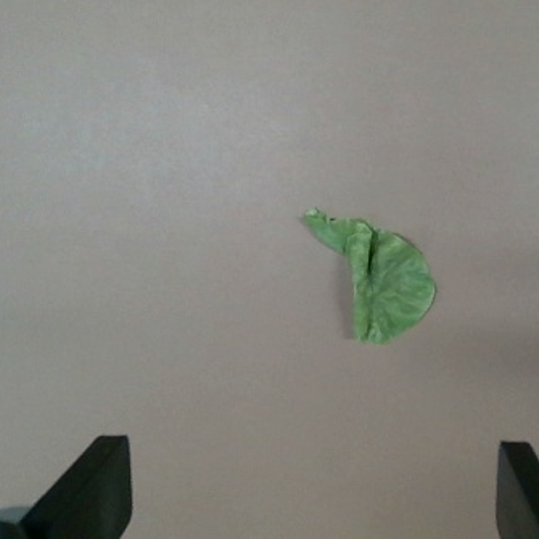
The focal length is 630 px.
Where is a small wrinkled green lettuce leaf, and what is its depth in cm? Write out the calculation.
Pixel: (393, 287)
Endpoints: (355, 220), (405, 329)
Size in pixels = √((405 - 355)² + (329 - 220)²) = 120 px
Actual size ≈ 11.7 cm
Distance from the camera = focal length × actual size / size in pixels = 630 × 11.7 / 120 = 61.4 cm
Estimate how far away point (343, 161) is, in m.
0.595
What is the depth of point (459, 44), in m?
0.581
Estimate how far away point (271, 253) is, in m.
0.605
